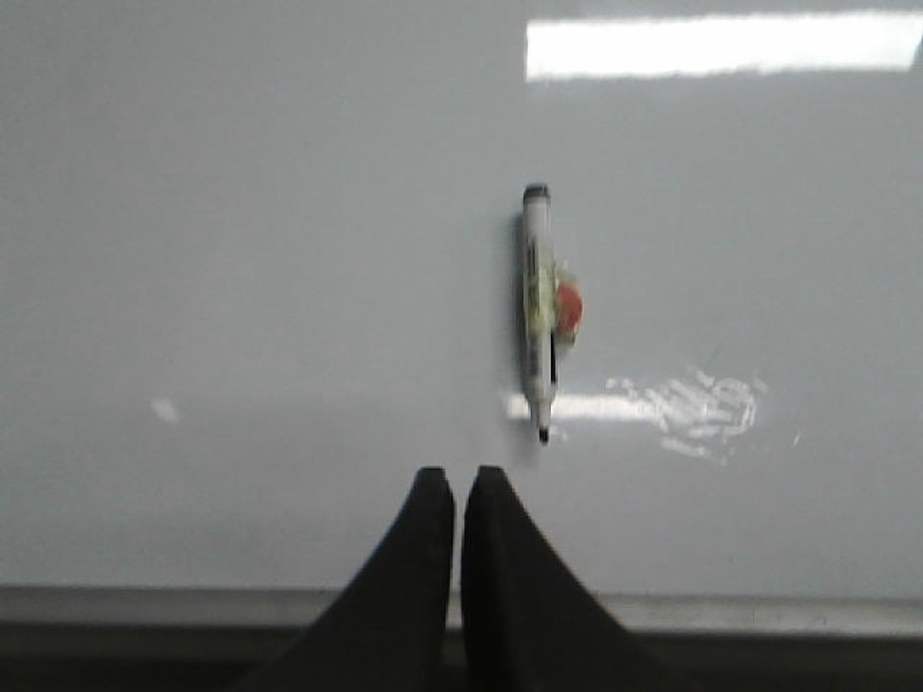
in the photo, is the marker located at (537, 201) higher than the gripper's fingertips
Yes.
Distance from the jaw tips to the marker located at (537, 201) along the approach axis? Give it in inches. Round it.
11 inches.
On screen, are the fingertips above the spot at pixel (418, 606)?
Yes.
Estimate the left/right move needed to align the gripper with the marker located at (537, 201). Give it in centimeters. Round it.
4 centimeters to the right.
